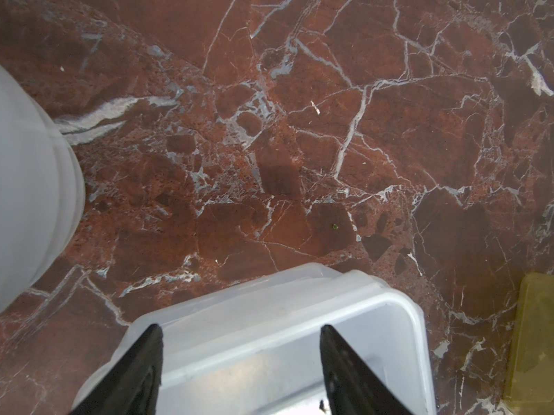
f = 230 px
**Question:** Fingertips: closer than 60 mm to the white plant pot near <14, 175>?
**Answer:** nope

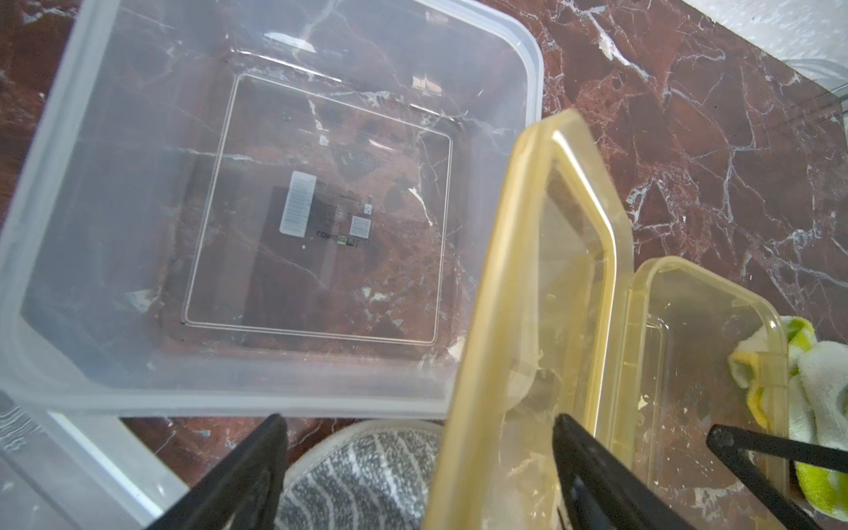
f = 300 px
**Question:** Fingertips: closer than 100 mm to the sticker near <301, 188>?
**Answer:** nope

